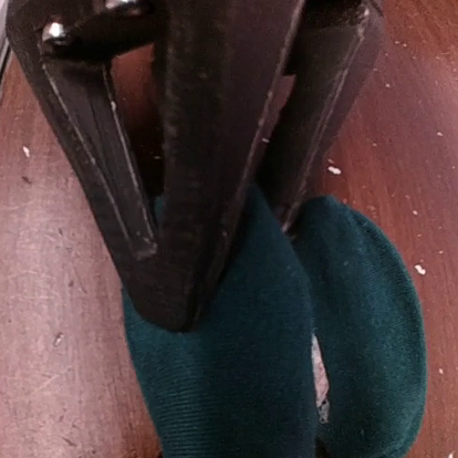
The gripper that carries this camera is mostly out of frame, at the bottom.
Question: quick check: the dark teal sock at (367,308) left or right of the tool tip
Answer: Right

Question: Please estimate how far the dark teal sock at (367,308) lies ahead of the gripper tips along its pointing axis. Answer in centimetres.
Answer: 2.9 centimeters

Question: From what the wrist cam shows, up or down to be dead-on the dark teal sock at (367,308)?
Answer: Up

